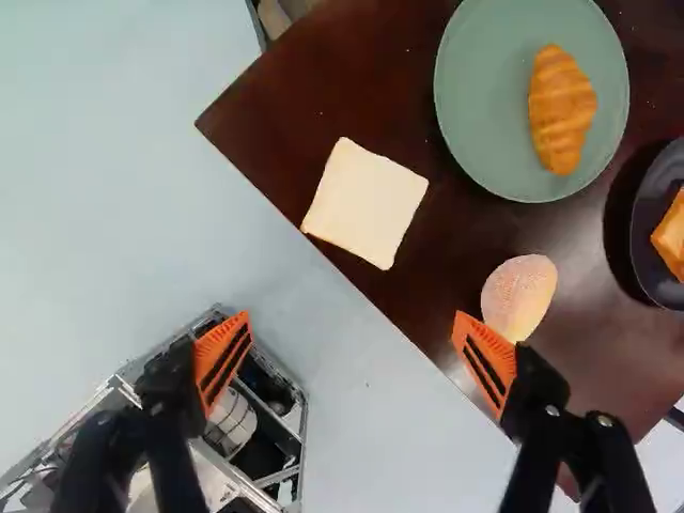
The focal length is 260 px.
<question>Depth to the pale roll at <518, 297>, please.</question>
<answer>28 cm</answer>
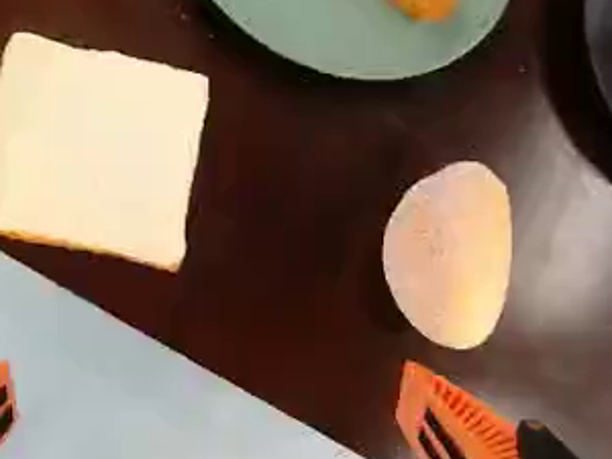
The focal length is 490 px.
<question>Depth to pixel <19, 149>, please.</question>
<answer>23 cm</answer>
